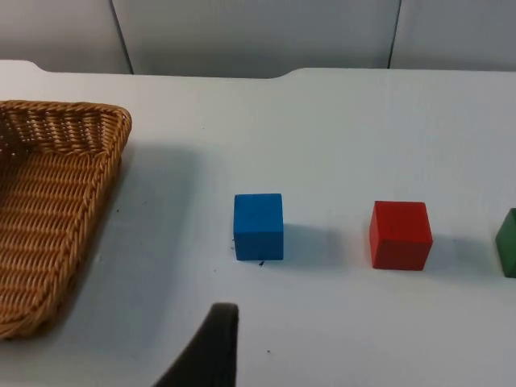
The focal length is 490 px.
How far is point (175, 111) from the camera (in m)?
0.671
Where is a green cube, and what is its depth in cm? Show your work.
Location: (508, 243)
Opposite edges: (505, 218), (505, 276)
Span in pixels = 276 - 218 = 58 px
Physical span ≈ 5.7 cm
Depth = focal length × physical span / span in pixels = 490 × 5.7 / 58 = 48.2 cm
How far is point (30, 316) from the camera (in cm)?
41.1
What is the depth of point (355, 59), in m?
0.742
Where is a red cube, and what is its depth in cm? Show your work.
Location: (401, 234)
Opposite edges: (399, 269), (401, 201)
Span in pixels = √((401 - 399)² + (269 - 201)²) = 68 px
Physical span ≈ 6.7 cm
Depth = focal length × physical span / span in pixels = 490 × 6.7 / 68 = 48.3 cm
